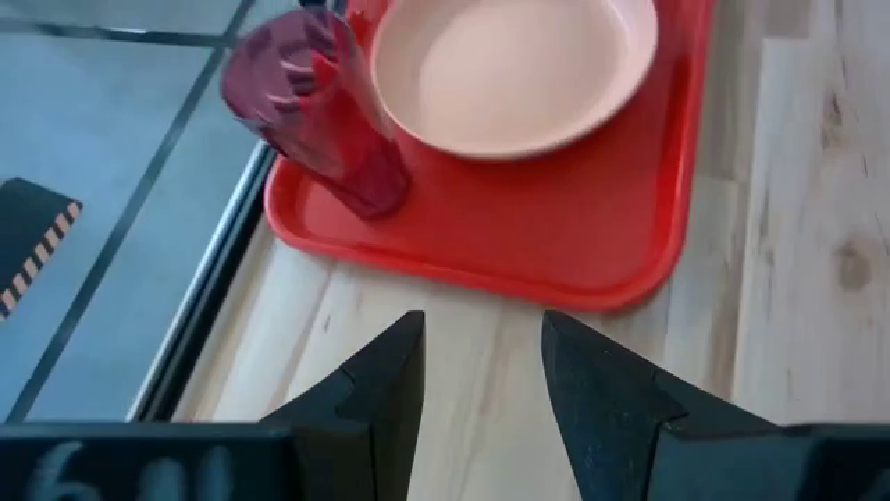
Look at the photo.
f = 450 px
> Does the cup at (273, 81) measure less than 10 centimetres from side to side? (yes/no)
yes
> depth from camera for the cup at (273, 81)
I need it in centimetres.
approx. 30.4 centimetres
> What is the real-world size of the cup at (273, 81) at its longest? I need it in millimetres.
approx. 134 millimetres
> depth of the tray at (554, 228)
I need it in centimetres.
approx. 36.1 centimetres
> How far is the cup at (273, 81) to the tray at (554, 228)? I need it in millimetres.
approx. 233 millimetres
